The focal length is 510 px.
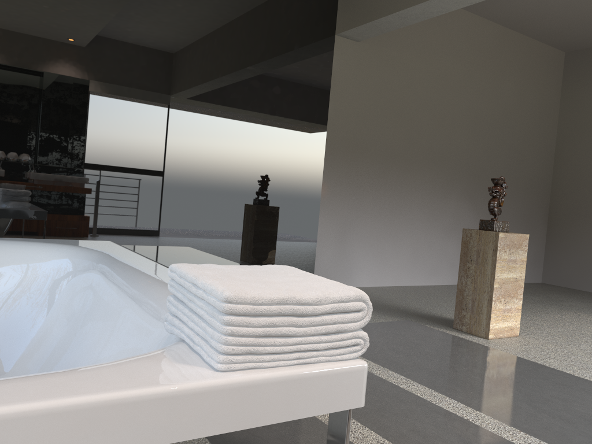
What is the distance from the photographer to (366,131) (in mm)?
4922

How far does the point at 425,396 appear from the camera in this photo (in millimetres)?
2187

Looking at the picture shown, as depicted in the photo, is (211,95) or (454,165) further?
(454,165)

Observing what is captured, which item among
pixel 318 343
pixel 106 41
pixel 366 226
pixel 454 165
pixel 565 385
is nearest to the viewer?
pixel 318 343

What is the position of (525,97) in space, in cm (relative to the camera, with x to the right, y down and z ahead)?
(280, -145, 624)

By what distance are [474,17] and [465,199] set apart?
2004mm

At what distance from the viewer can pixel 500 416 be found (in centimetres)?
204

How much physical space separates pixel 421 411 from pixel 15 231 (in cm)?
278

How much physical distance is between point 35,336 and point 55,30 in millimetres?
2287

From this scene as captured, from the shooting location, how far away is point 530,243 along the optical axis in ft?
21.4

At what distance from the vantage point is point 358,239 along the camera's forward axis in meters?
4.97

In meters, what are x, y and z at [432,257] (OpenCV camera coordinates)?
(1.47, 0.44, 5.55)

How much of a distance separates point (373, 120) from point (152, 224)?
2.35 m

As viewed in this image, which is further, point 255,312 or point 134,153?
point 134,153

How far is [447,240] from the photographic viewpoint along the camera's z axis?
18.6ft

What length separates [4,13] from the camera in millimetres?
3246

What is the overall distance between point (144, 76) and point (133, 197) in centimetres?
89

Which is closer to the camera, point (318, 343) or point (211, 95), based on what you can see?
point (318, 343)

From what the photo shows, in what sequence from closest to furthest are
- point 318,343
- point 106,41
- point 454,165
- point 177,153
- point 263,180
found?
point 318,343, point 106,41, point 177,153, point 263,180, point 454,165

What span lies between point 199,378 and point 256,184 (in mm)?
3586

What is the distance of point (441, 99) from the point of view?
5.45 m

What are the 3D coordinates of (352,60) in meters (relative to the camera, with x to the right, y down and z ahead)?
(0.53, -1.46, 4.77)

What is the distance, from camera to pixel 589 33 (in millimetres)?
5895
